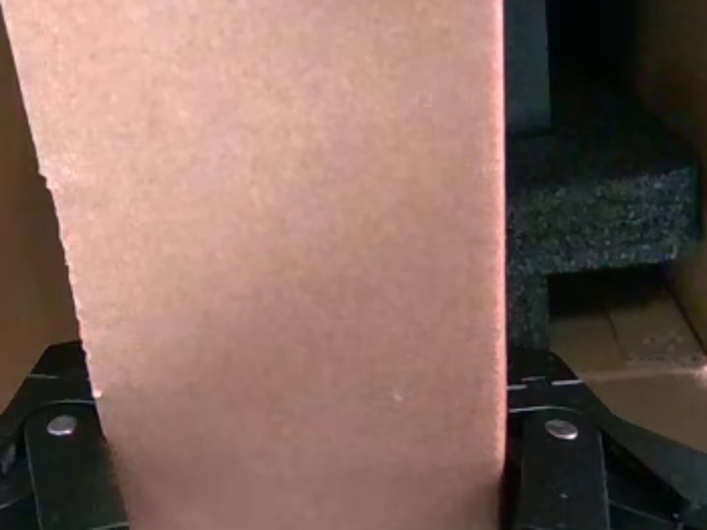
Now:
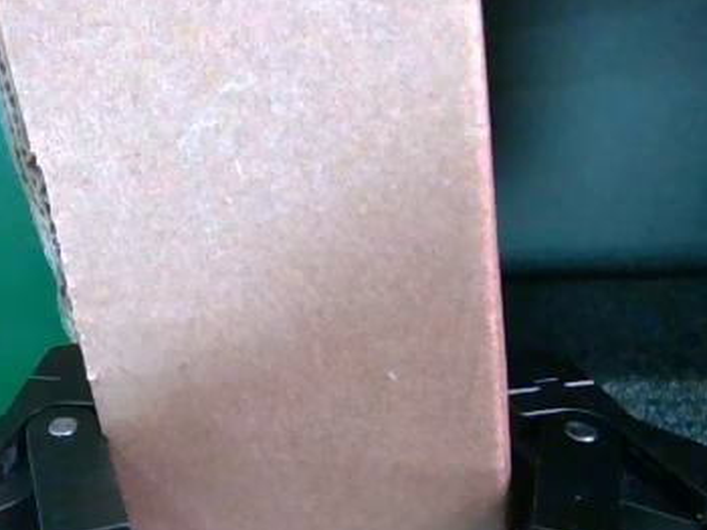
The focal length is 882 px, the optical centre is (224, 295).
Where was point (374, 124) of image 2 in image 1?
moved
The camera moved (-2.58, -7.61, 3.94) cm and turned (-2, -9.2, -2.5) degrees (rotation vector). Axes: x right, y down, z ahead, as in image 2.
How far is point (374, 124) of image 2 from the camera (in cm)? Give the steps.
Same point in image 1: it moved, so can't triangulate
Depth ≈ 10.7 cm
